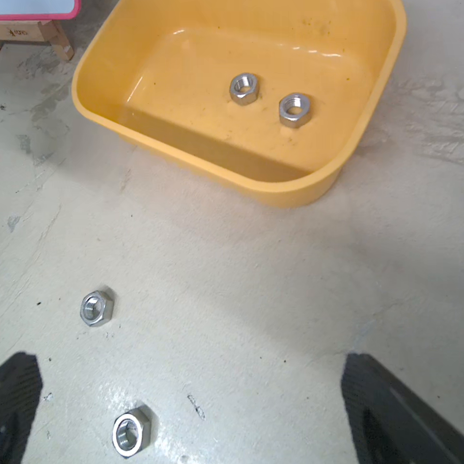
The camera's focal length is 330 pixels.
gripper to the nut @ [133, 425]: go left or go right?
left
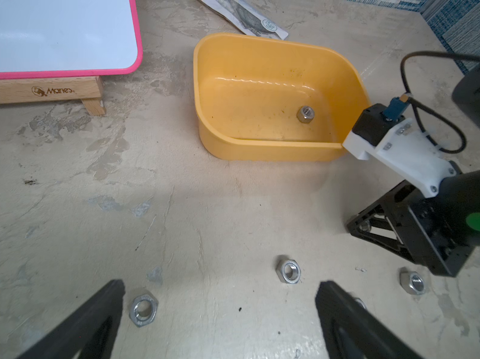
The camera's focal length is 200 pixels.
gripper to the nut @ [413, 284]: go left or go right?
right
